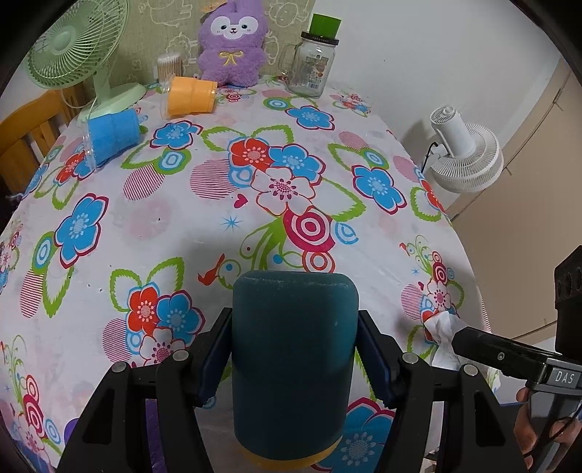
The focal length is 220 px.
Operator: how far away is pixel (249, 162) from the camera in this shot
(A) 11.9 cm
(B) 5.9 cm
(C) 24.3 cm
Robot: (C) 24.3 cm
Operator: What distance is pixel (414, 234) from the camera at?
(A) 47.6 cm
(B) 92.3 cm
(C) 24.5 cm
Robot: (C) 24.5 cm
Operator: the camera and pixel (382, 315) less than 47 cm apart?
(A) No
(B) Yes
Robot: (B) Yes
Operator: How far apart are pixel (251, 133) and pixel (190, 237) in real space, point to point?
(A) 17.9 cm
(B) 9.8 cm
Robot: (A) 17.9 cm
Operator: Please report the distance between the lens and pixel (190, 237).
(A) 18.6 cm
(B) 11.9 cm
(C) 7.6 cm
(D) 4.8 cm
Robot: (A) 18.6 cm
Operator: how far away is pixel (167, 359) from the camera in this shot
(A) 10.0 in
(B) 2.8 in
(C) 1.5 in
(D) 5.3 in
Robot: (B) 2.8 in
